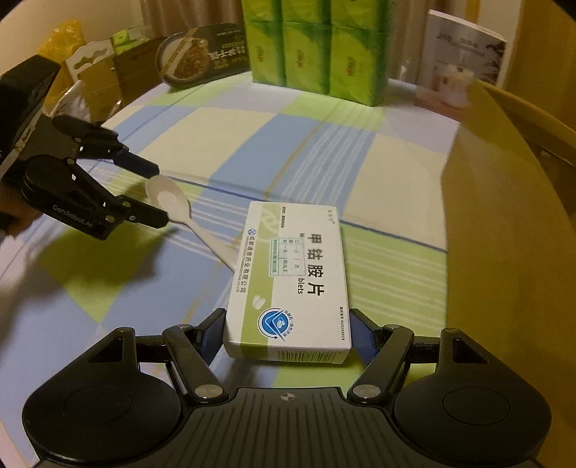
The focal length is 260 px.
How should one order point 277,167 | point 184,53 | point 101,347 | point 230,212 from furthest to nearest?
point 184,53 > point 277,167 > point 230,212 > point 101,347

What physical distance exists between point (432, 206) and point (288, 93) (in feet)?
1.02

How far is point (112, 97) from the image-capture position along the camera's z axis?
0.83 meters

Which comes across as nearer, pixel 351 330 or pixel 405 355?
pixel 405 355

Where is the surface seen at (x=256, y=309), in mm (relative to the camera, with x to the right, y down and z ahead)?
(-15, 30, 135)

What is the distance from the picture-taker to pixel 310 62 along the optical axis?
1.179 feet

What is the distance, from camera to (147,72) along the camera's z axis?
3.023 ft

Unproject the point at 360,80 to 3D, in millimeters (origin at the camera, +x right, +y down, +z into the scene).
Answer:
(114, -259, 344)

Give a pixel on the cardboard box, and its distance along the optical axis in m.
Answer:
(504,201), 0.111 m

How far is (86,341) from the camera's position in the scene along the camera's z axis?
0.16 meters

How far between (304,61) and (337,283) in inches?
15.48

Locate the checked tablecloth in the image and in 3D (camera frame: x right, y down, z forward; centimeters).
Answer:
(230, 136), at (-7.2, -14.6, 32.3)

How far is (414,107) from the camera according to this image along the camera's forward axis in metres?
0.38

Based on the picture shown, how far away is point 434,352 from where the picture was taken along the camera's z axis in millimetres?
77

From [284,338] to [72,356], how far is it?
18.2 centimetres

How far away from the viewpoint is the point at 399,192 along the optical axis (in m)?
0.25

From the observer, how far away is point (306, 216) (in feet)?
0.57

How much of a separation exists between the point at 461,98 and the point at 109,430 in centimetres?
51.7

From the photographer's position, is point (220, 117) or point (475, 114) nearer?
point (475, 114)
